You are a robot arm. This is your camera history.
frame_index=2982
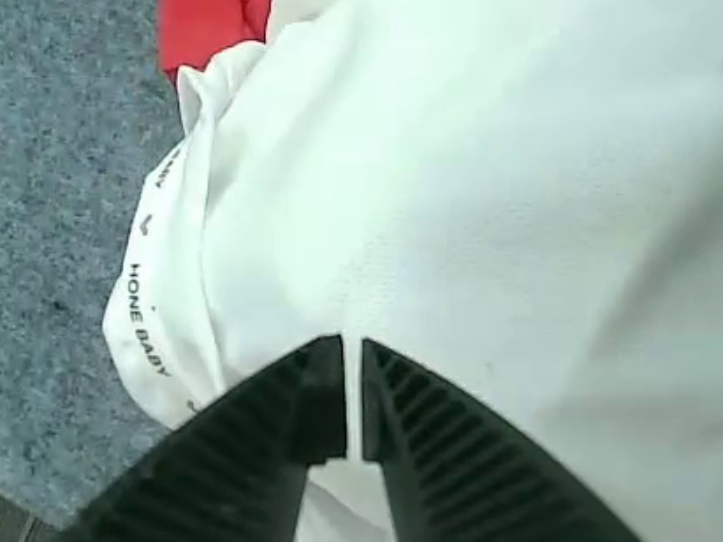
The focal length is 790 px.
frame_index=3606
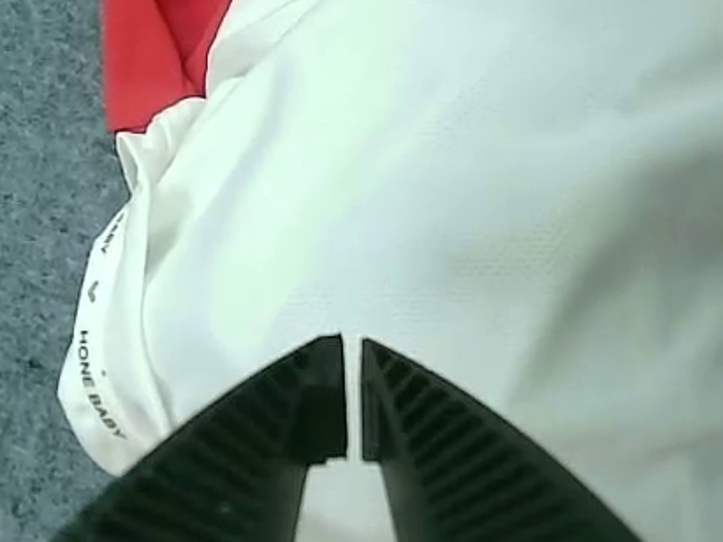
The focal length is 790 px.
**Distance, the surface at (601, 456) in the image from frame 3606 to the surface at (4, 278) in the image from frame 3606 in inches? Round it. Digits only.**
8

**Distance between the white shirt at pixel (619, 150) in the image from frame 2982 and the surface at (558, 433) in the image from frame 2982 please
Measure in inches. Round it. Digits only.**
2

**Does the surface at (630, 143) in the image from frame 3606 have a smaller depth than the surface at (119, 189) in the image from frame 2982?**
Yes

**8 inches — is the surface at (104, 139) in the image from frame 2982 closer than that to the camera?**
No

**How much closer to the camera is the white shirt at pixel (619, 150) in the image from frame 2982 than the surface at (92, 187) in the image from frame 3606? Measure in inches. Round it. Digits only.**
5

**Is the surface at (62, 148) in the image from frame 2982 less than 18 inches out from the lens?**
Yes

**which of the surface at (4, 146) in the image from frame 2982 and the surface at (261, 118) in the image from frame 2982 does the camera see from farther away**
surface at (4, 146) in the image from frame 2982

